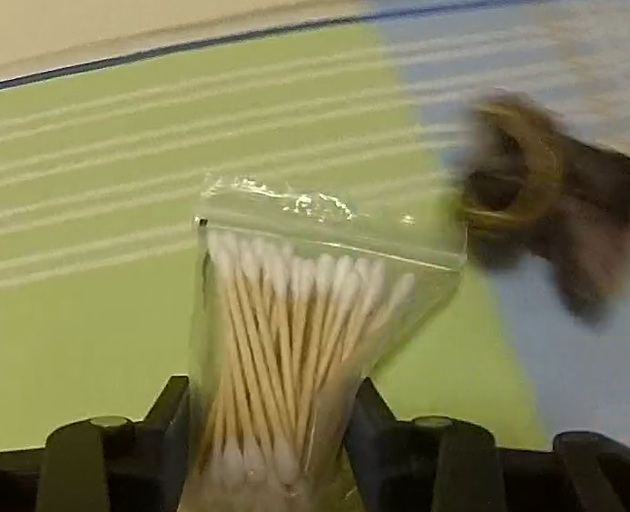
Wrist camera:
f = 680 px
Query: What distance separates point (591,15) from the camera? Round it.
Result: That's 24 cm.
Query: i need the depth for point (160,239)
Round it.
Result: I'd estimate 19 cm.
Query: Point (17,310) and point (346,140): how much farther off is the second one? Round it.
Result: 3 cm more distance.
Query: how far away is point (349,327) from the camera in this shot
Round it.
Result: About 14 cm from the camera.
